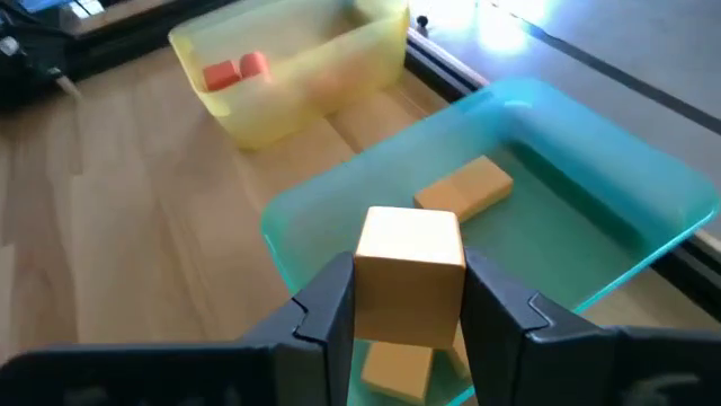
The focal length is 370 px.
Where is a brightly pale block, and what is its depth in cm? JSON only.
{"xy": [409, 253], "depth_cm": 9.5}
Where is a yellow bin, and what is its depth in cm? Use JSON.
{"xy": [344, 61], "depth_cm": 29.5}
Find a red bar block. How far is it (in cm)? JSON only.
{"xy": [221, 74], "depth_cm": 33.3}
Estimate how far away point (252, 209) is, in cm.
27.9
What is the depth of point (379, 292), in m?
0.10
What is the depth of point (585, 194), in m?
0.23
